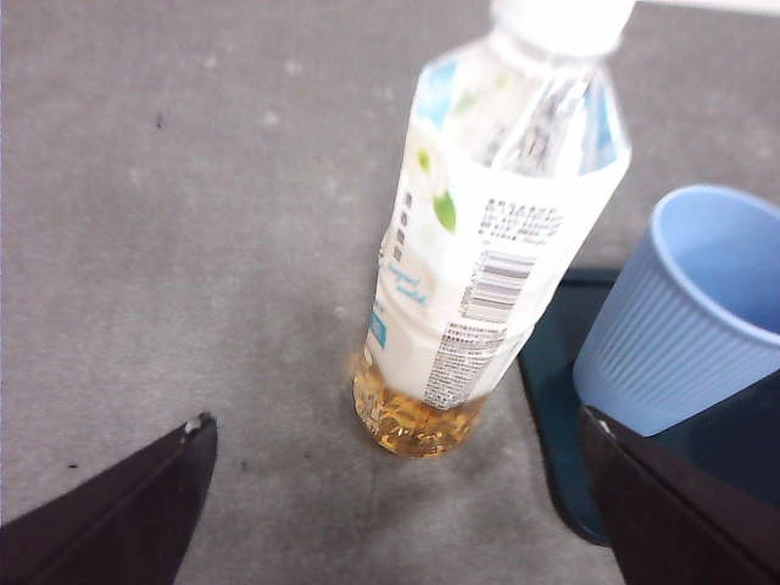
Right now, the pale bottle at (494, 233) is 6.0cm from the gripper tips.
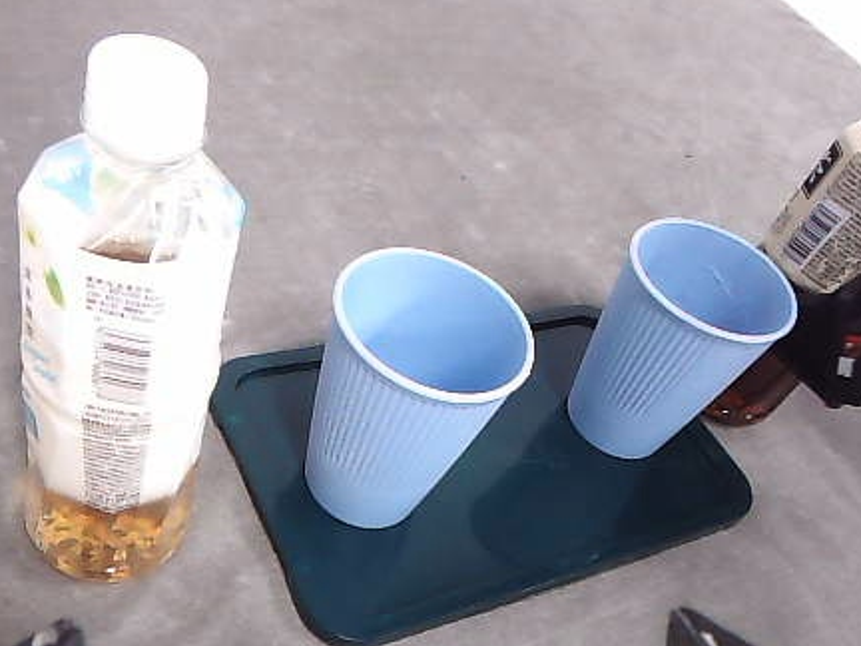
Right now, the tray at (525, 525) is 32.4cm from the gripper tips.
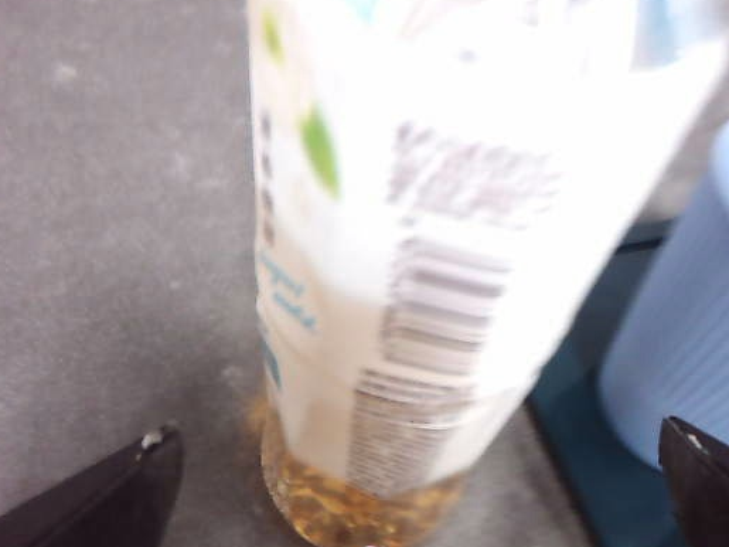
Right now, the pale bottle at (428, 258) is 5.1cm from the gripper tips.
